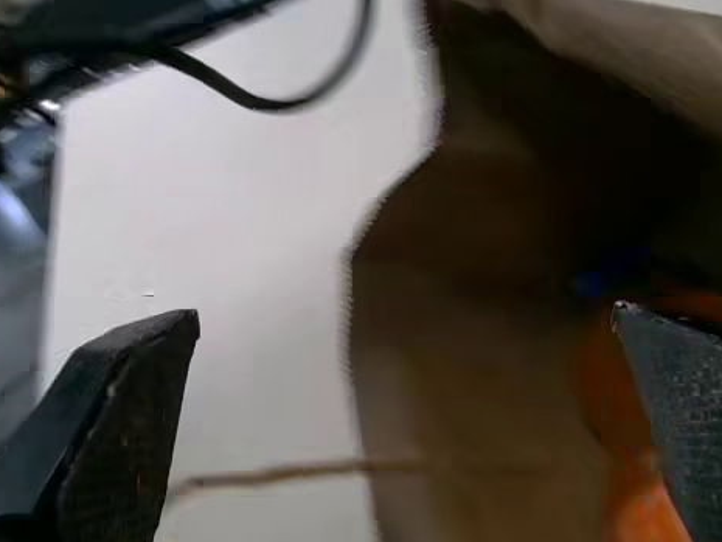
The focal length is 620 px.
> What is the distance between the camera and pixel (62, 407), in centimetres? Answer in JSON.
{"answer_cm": 6.6}
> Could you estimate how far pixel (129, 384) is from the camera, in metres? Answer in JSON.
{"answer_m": 0.072}
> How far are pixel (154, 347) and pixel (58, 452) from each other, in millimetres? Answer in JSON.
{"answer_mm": 22}
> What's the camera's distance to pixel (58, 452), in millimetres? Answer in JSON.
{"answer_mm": 60}
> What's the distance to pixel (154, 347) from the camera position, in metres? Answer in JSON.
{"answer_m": 0.080}
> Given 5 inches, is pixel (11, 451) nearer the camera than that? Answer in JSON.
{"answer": true}
